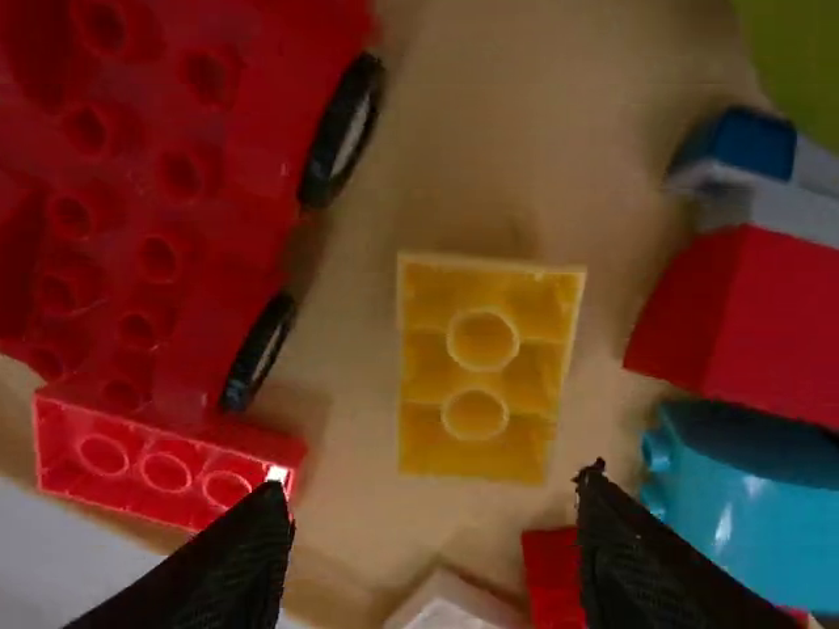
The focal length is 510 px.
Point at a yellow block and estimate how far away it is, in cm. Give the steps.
Position in the image: (488, 326)
Endpoints: (402, 362), (564, 375)
Span in pixels = sqrt((564 - 402)^2 + (375 - 362)^2) = 163 px
Real span: about 3.1 cm
Distance = focal length * real span / span in pixels = 510 * 3.1 / 163 = 9.7 cm
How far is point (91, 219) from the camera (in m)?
0.088
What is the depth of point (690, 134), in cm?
9.8
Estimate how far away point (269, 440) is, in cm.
12.9
